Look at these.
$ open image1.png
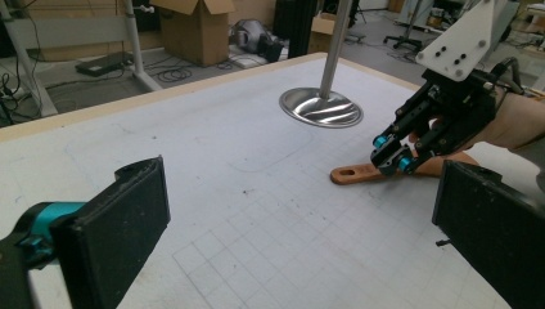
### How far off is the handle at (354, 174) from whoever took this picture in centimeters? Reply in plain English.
The distance from the camera to the handle at (354, 174) is 34.0 cm.

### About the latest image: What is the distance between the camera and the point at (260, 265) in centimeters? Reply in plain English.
The estimated depth of the point at (260, 265) from the camera is 24.0 cm.

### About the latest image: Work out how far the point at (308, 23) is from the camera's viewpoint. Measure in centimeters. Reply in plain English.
The depth of the point at (308, 23) is 152.6 cm.

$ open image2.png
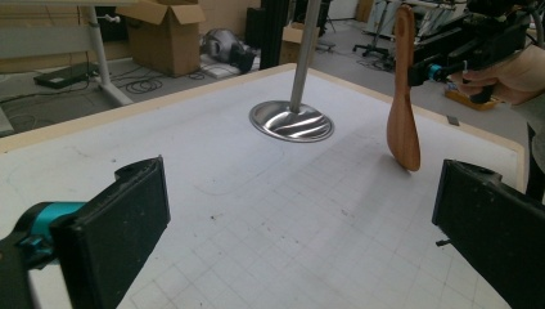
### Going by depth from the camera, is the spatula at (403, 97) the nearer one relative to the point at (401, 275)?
nope

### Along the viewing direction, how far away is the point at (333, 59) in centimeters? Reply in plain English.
The distance from the camera to the point at (333, 59) is 329.6 cm.

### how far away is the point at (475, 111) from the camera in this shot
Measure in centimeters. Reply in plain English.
The camera's distance to the point at (475, 111) comes out to 251.3 cm.

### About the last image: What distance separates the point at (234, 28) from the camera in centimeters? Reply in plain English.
The distance from the camera to the point at (234, 28) is 308.7 cm.

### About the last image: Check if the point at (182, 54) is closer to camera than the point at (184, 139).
nope

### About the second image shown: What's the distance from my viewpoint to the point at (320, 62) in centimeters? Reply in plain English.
The camera is separated from the point at (320, 62) by 316.0 cm.

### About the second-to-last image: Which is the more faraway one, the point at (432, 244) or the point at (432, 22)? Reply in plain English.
Checking the point at (432, 244) against the point at (432, 22), the farther from the camera turns out to be the point at (432, 22).

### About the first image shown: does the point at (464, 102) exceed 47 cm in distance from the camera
nope

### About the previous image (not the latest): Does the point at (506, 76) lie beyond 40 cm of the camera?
nope

